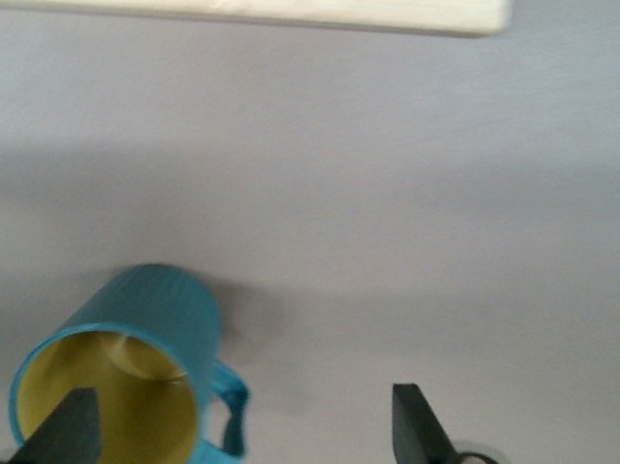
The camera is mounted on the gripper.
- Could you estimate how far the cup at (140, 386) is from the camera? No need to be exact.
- roughly 29 cm
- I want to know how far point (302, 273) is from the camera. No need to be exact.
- roughly 30 cm
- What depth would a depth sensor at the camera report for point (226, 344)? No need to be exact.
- roughly 31 cm
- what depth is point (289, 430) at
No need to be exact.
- roughly 32 cm
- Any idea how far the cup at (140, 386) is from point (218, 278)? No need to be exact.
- roughly 8 cm
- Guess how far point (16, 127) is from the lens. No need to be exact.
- roughly 27 cm
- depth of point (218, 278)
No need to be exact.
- roughly 30 cm
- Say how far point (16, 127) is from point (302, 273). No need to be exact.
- roughly 18 cm
